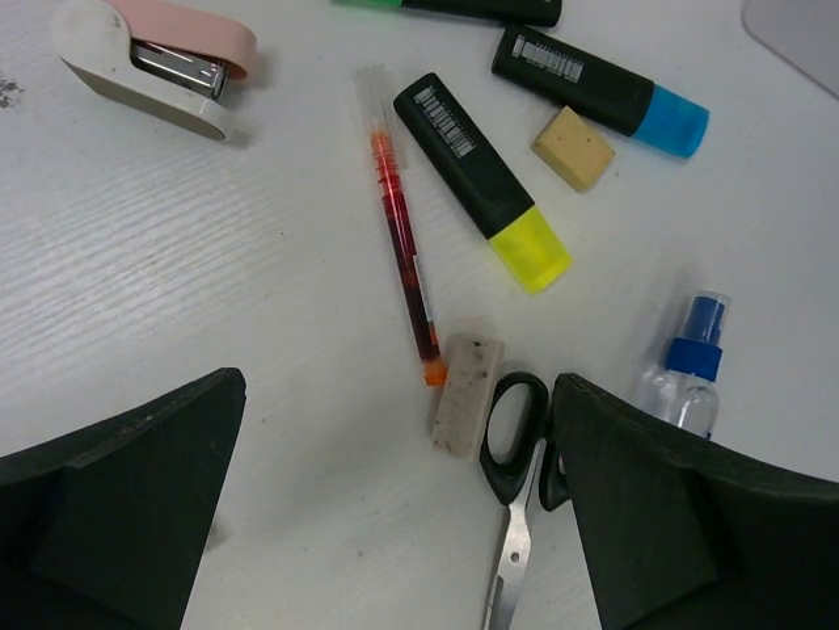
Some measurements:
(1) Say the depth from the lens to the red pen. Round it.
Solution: 22 cm
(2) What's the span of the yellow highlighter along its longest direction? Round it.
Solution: 10 cm
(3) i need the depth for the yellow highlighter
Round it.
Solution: 22 cm
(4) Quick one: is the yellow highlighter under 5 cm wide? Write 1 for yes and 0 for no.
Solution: 1
